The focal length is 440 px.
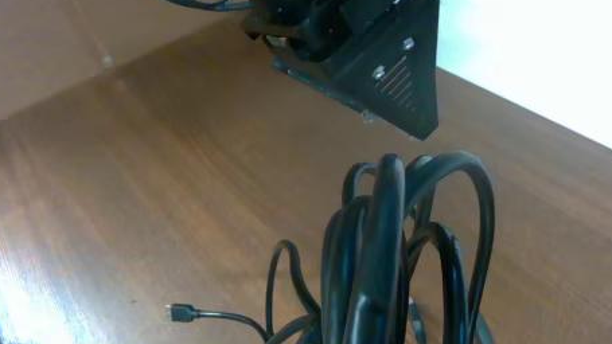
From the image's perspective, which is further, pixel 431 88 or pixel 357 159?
pixel 357 159

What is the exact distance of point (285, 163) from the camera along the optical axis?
65.6 cm

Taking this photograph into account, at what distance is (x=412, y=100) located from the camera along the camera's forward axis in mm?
225

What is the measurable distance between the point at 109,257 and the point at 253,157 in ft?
0.773

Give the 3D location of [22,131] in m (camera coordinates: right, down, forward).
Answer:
(-0.491, -0.070, 0.809)

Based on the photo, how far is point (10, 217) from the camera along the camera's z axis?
0.660 m

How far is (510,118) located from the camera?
25.75 inches

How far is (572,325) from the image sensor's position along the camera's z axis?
1.386ft

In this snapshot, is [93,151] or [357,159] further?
[93,151]

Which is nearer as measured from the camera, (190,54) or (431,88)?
(431,88)

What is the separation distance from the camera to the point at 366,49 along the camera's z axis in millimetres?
192

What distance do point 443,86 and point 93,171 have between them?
579 millimetres

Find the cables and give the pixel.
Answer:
(385, 250)

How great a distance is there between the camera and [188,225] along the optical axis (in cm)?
59.9

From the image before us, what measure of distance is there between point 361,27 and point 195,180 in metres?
0.508

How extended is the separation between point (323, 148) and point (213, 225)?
0.198 m

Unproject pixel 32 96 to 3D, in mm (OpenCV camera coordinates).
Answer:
(-503, -140, 863)

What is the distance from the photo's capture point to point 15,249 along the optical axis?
61.7 cm
